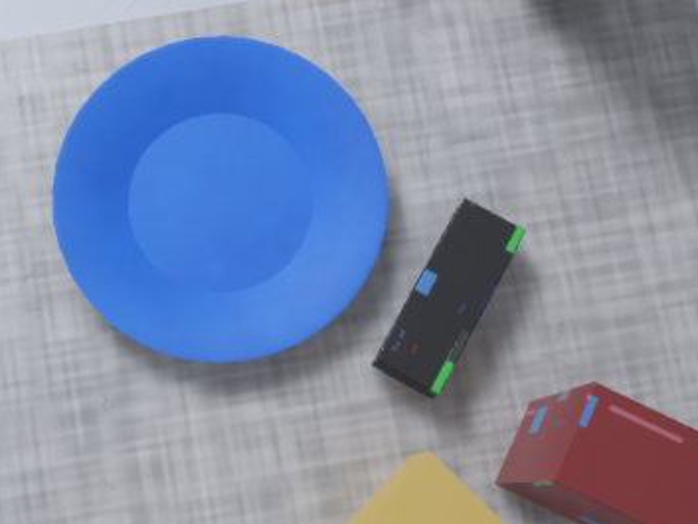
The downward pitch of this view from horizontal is 78 degrees.
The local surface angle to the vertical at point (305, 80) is 68 degrees.
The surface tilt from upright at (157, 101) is 66 degrees.
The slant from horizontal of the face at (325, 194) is 26 degrees.
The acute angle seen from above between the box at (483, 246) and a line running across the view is 62 degrees.
